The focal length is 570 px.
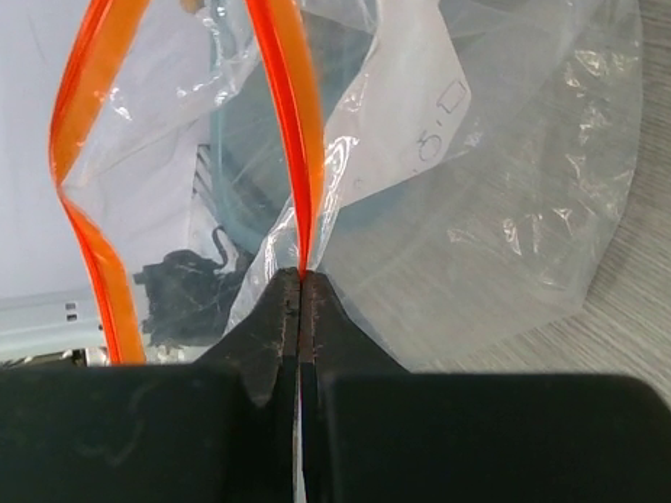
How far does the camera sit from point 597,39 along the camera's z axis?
11.00 inches

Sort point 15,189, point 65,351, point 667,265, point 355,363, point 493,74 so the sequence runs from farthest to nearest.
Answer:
point 15,189, point 65,351, point 493,74, point 667,265, point 355,363

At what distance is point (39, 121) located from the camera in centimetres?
69.5

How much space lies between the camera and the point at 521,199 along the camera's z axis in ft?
1.073

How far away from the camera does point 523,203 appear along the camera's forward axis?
32.6cm

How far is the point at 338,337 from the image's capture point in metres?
0.096

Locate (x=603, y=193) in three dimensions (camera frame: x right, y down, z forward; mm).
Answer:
(134, -29, 287)

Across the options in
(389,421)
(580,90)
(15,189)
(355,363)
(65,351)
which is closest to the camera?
(389,421)

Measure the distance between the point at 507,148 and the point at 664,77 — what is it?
88 mm

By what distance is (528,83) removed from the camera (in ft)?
1.002

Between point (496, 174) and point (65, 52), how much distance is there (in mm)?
573

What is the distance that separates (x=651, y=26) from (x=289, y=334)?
250mm

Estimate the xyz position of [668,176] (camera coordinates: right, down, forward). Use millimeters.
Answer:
(151, -34, 259)

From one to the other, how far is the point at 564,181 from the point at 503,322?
9.5cm

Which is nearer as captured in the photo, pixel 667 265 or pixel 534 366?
pixel 667 265

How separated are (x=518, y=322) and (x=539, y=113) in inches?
4.81

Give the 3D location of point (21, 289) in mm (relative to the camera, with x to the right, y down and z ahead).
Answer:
(-459, 55, 811)

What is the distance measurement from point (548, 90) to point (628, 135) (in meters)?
0.049

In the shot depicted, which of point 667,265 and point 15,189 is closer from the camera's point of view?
point 667,265

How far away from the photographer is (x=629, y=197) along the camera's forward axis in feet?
0.905

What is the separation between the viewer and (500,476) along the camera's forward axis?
0.106ft

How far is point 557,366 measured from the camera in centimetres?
32.2

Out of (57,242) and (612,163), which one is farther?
(57,242)
